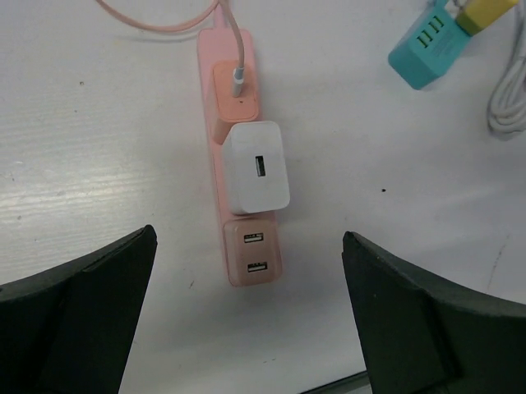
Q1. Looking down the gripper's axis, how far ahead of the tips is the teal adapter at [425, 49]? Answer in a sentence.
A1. The forward distance from the fingertips along the tool axis to the teal adapter at [425, 49] is 216 mm.

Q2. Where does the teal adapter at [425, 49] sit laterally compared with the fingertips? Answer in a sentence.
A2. The left/right gap between the gripper fingers and the teal adapter at [425, 49] measures 155 mm to the right.

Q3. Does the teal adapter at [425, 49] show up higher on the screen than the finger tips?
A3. Yes.

